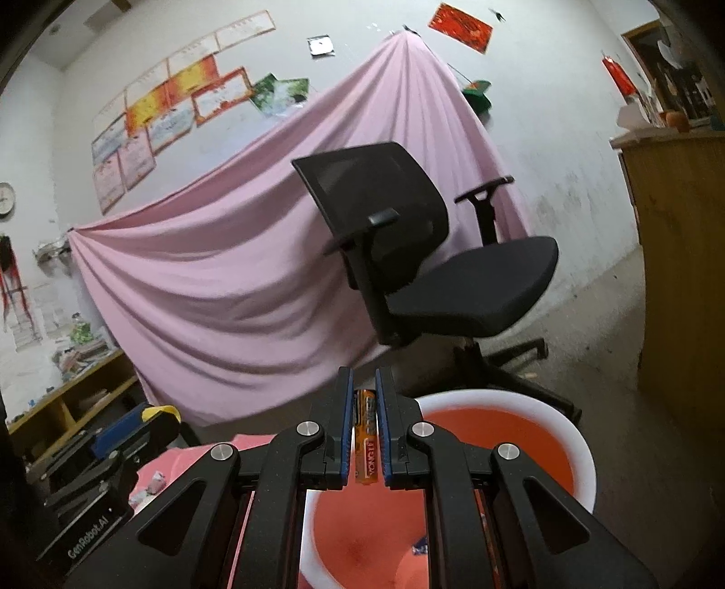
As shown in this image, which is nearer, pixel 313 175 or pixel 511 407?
pixel 511 407

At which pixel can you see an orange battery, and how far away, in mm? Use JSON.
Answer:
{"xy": [365, 435], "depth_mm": 100}

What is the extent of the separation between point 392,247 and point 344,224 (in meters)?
0.211

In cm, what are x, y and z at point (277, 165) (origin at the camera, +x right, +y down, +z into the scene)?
(-30.7, -50.9, 91.3)

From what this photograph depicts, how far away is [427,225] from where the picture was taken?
91.2 cm

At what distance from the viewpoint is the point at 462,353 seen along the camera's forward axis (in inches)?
41.61

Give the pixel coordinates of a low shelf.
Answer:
(68,398)

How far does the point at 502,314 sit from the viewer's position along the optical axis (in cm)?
44.1

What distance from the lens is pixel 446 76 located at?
33.02 inches

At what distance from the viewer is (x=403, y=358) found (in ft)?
3.747

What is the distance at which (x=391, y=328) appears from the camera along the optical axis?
24.54 inches

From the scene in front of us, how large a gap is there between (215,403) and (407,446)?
1.148 metres

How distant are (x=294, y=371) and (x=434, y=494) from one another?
1.025 meters

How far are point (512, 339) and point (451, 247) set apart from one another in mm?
519

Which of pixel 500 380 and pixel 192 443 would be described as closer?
pixel 500 380

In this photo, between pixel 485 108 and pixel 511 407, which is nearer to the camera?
pixel 511 407

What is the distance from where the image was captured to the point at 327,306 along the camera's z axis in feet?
3.336

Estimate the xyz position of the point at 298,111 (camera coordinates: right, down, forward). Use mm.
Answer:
(-235, -730, 866)

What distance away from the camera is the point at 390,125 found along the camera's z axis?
0.916 m
